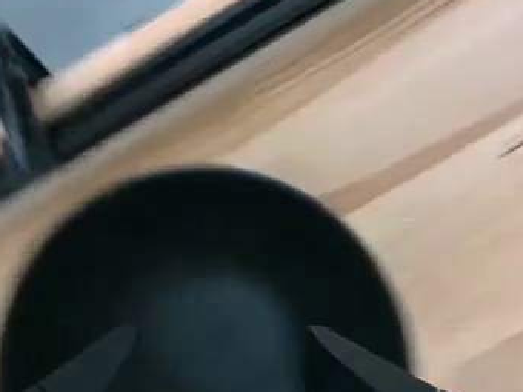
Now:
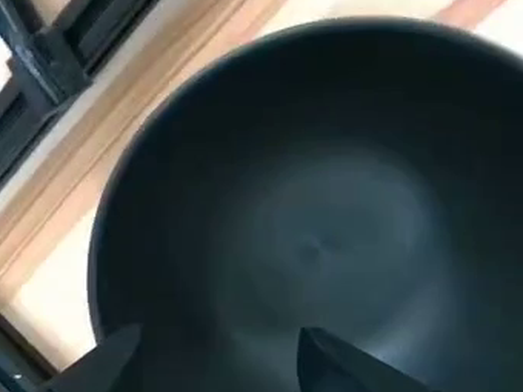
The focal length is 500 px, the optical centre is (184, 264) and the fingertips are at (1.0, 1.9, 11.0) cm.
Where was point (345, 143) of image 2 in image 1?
[237, 265]
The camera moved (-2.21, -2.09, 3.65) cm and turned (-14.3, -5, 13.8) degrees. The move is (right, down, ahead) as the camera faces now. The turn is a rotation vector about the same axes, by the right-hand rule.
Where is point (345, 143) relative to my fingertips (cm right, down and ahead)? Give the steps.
In image 1: (237, 265)
Lens distortion: small
Without the rotation = (237, 265) rotated by (14.3, 5, -13.8) degrees = (267, 119)
Shift in x = 267 - 345 = -78 px
Pixels from centre = 267 - 184 = 83 px
Depth = (focal length * move right - pixels from centre * move ahead) / shift = (500 * (-2.21) - 83 * 3.65) / (-78) = (-1105 - 302.95) / (-78) = -1407.95 / (-78) = 18.1 cm
Right of the camera = (x - centre x) * depth / focal length = (345 - 184) * 18.1 / 500 = 5.8 cm
Down from the camera = (y - centre y) * depth / focal length = (143 - 264) * 18.1 / 500 = -4.4 cm
Offset = (right, down, depth) - fingertips = (5.8, -4.4, 18.1) - (1.0, 1.9, 11.0) = (4.8, -6.3, 7.1) cm
Between the fingers? no
